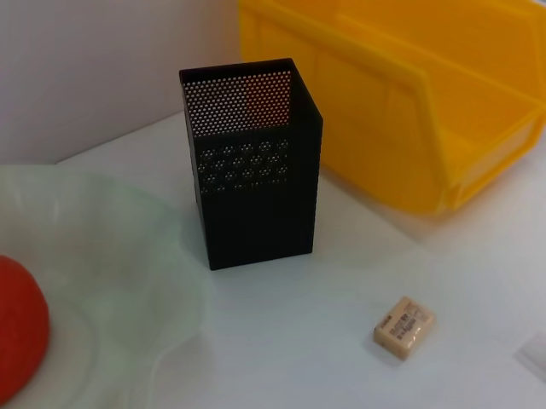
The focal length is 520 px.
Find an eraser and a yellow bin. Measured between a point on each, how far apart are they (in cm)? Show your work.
Eraser: pixel (403, 330), depth ≈ 29.6 cm
Yellow bin: pixel (427, 89), depth ≈ 29.5 cm
Offset across the image ≈ 13.7 cm
Depth offset = 29.6 - 29.5 = 0.1 cm
Straight-line distance = √(offset across the image² + depth offset²) = √(13.7² + 0.1²) = 13.7 cm
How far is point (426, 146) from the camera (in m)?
0.32
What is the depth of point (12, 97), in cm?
36.7
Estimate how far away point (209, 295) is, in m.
0.33
